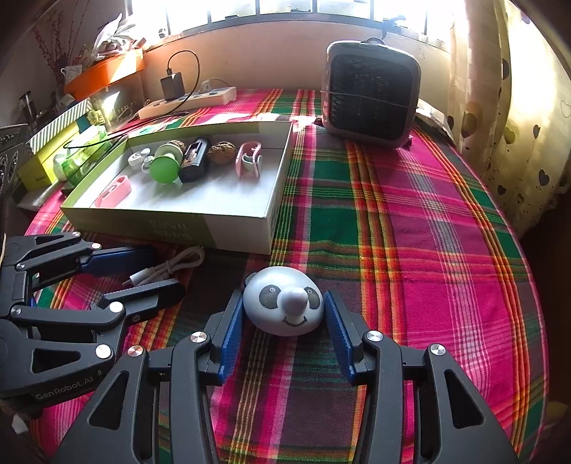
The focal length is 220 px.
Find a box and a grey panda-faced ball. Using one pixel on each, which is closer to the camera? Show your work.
Box: at (175, 218), depth ≈ 12.8 cm
Grey panda-faced ball: at (282, 300), depth ≈ 10.3 cm
Comparison: 10.3 < 12.8
Closer to the camera: grey panda-faced ball
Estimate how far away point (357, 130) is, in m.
0.23
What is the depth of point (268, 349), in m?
0.11
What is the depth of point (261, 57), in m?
0.41
